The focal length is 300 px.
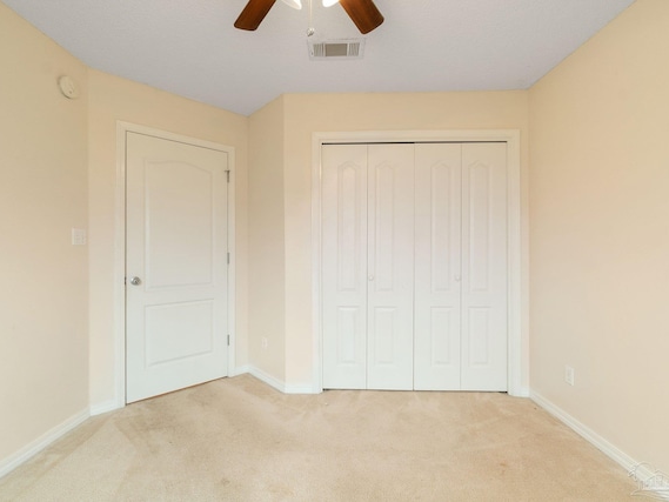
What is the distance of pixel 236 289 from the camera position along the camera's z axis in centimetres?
283

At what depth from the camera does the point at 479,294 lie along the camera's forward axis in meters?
2.56

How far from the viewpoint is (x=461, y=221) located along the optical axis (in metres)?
2.55

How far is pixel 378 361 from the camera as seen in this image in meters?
2.58

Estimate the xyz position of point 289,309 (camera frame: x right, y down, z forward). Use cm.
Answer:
(-39, 50, 255)

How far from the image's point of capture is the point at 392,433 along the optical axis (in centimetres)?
199

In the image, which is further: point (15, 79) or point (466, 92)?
point (466, 92)

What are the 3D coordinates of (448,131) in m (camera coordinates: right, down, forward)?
(0.93, -0.99, 2.53)

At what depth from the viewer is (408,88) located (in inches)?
97.7

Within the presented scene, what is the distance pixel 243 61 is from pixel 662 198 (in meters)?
2.54

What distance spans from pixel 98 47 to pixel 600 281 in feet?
11.5

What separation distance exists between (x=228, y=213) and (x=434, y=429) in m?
2.38

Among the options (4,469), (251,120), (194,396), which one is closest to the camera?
(4,469)

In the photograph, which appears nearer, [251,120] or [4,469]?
[4,469]

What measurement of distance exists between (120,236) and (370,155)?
208cm

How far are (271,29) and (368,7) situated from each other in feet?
2.38

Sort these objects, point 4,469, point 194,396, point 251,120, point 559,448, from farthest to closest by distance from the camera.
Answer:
point 251,120 > point 194,396 > point 559,448 > point 4,469

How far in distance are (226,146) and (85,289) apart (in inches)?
64.3

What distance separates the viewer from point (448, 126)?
254cm

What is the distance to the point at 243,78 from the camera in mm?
2266

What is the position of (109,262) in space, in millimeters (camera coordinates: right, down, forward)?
(-1684, 88, 2148)

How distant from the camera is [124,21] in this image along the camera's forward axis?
166 centimetres

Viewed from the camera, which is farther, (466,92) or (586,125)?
(466,92)
